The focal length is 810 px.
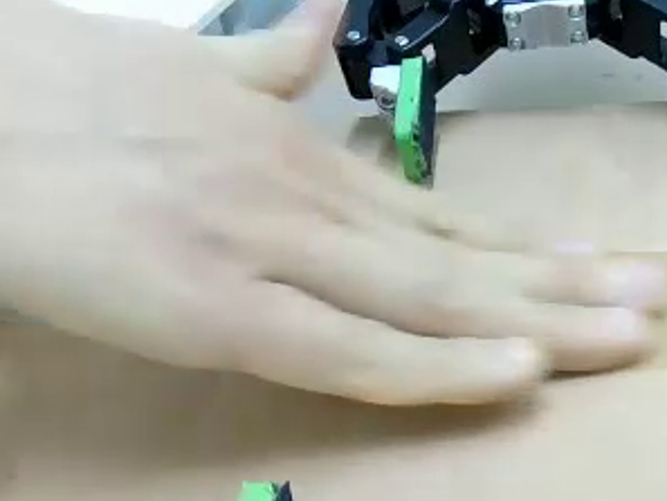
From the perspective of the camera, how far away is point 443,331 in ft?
0.606

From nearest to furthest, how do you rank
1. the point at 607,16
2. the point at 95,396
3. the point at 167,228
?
the point at 167,228 < the point at 95,396 < the point at 607,16

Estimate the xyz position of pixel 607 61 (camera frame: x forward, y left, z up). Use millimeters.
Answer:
(557, -197, 138)

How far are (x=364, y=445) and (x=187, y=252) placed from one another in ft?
0.195

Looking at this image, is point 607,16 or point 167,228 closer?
point 167,228

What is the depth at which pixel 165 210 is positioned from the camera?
0.541 feet

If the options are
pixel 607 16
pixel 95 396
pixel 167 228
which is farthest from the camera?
pixel 607 16

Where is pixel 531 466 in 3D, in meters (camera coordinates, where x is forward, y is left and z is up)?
(0.166, -0.041, -0.046)

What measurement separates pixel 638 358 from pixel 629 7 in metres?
0.145

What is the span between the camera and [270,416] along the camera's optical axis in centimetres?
19.6

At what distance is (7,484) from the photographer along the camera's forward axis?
0.637 ft

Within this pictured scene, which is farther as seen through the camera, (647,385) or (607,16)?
(607,16)

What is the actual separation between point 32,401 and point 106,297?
0.258 feet

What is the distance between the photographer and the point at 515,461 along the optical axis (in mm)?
168

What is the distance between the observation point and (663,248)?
21.4 cm

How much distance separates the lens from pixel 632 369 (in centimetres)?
18.4

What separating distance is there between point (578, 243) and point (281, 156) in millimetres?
92

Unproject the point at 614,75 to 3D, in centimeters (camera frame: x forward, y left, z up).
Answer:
(53.7, -19.4, 12.3)

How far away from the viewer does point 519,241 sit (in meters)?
0.218

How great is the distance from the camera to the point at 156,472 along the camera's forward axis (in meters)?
0.188

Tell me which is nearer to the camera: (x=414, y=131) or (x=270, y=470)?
(x=270, y=470)

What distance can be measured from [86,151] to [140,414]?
76 mm

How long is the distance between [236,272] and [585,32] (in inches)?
7.08
